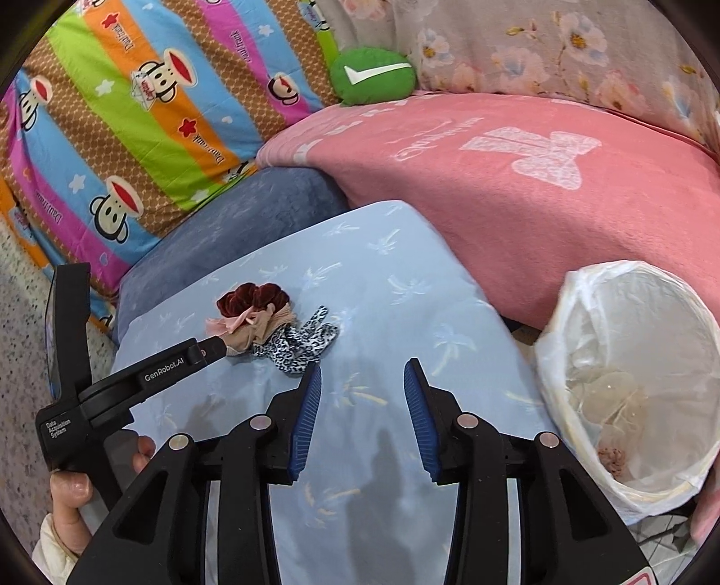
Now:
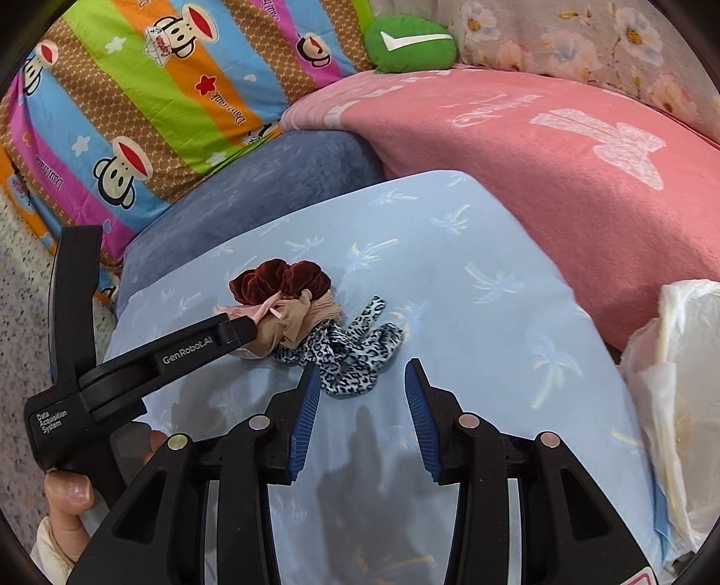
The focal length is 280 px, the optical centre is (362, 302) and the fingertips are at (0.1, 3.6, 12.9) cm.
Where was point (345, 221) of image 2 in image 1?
[304, 251]
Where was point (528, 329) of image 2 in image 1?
[432, 319]
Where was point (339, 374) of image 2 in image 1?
[292, 359]
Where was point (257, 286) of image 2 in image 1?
[236, 303]
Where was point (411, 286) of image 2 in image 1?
[347, 296]
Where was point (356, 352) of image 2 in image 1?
[304, 344]
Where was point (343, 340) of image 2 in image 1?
[296, 336]
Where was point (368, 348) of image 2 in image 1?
[312, 340]
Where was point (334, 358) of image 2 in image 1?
[288, 348]
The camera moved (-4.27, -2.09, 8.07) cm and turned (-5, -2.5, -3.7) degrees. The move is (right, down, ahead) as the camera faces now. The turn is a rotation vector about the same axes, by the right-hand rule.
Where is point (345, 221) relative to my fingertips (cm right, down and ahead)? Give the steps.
Same point in image 1: (304, 251)
Lens distortion: too large to triangulate
Depth ≈ 31.7 cm
Right of the camera ≈ -1.9 cm
Down from the camera ≈ -9.5 cm
Offset = (right, down, depth) − fingertips = (-1.9, -9.5, 31.7) − (0.1, 3.6, 12.9) = (-2.0, -13.1, 18.8) cm
Would closing now pinch that exact spot? no
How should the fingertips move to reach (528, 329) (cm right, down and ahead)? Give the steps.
Same point in image 1: (432, 319)
Lens distortion: too large to triangulate
Depth ≈ 17.5 cm
Right of the camera ≈ 12.0 cm
Down from the camera ≈ 1.9 cm
Offset = (right, down, depth) − fingertips = (12.0, 1.9, 17.5) − (0.1, 3.6, 12.9) = (11.9, -1.7, 4.6) cm
Would closing now pinch that exact spot? no
